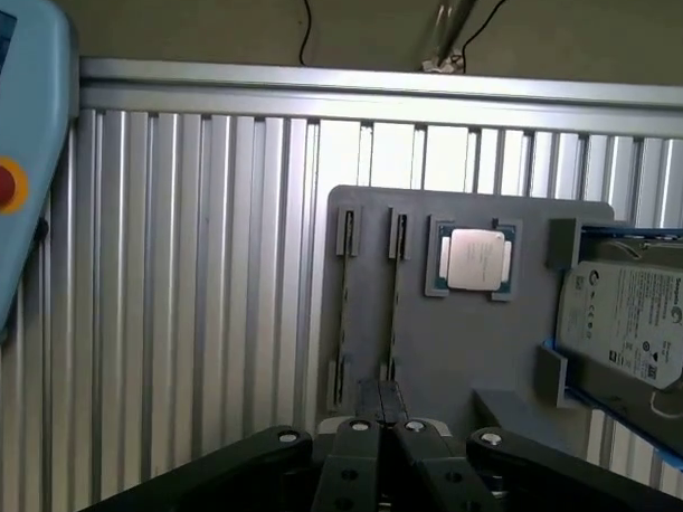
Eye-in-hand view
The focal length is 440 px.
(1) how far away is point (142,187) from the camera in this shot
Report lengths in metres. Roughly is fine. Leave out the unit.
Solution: 0.33
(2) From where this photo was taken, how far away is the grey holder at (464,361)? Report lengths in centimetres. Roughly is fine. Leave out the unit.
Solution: 32
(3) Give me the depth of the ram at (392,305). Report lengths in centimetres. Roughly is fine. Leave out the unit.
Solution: 32
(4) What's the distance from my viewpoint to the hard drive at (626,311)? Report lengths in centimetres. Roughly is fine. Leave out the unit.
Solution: 24
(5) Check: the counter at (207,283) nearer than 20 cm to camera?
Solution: Nope.
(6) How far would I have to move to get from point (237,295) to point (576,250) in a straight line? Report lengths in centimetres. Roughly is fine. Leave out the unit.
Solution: 24
